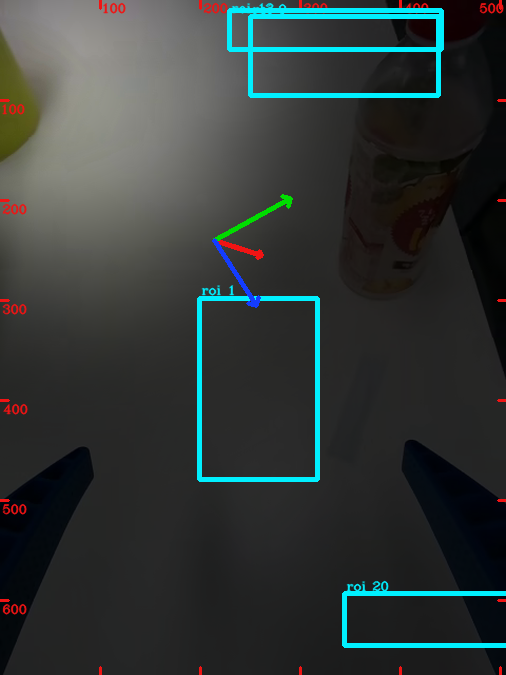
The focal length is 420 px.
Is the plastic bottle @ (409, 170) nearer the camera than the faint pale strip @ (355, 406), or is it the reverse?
the plastic bottle

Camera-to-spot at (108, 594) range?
27.3 cm

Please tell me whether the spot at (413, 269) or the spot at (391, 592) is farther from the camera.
the spot at (413, 269)

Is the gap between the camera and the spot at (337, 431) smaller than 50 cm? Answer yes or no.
yes

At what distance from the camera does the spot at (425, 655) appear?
24.0 cm

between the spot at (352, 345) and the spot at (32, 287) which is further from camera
the spot at (32, 287)

